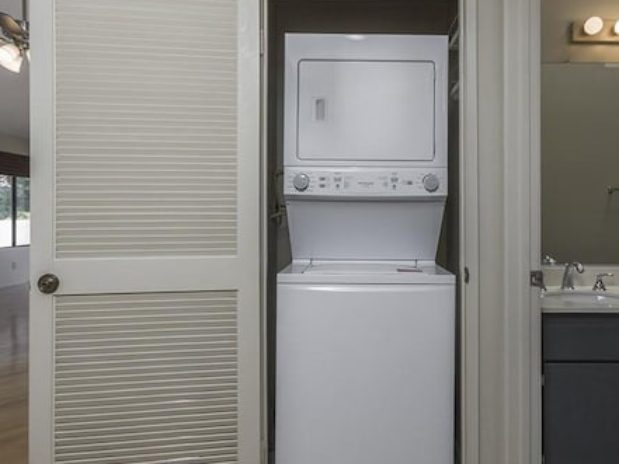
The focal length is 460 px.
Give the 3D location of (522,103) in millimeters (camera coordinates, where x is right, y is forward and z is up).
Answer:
(736, 1506, 445)

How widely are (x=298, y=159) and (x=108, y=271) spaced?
2.70 feet

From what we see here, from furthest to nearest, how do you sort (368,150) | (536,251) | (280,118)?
(280,118) → (368,150) → (536,251)

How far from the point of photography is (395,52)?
1906 millimetres

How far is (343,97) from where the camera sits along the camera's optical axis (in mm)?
1933

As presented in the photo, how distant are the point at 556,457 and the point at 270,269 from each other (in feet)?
4.95

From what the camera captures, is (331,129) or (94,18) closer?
(94,18)

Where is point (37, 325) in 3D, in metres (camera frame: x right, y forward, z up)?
(-0.89, 1.63, -0.31)

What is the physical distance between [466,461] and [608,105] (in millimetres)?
1731

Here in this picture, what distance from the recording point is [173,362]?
5.47 ft

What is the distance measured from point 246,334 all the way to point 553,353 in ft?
3.89

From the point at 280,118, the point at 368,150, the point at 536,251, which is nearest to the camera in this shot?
the point at 536,251

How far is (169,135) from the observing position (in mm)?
1636

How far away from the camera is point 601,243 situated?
2.06m

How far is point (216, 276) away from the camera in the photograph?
1.66 metres

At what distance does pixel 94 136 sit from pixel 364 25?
1.56 m

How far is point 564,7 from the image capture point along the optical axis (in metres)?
2.14

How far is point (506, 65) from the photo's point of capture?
1541 millimetres

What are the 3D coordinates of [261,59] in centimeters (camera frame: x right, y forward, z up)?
(-17, 169, 63)

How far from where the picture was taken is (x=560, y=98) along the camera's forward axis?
6.88 feet

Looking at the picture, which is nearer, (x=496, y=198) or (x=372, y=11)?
(x=496, y=198)

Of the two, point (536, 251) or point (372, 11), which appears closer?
point (536, 251)

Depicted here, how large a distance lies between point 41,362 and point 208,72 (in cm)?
113
